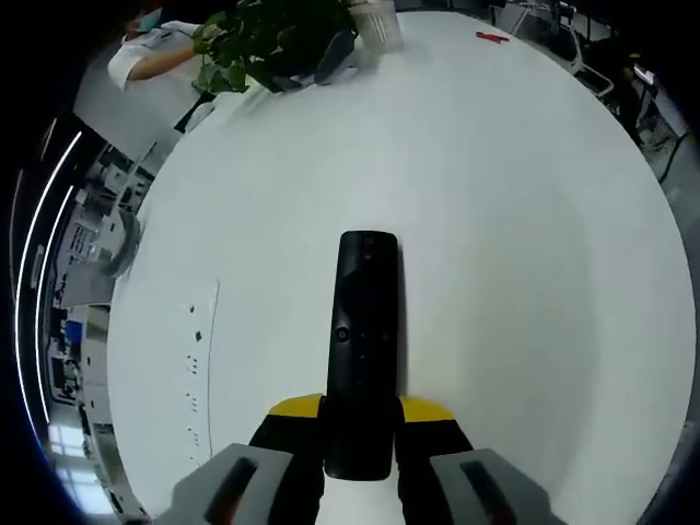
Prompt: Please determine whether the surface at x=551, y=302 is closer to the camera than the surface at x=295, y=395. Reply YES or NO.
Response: YES.

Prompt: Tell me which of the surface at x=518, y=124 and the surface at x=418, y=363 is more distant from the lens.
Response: surface at x=518, y=124

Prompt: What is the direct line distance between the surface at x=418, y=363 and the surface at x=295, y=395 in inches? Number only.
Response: 3.6

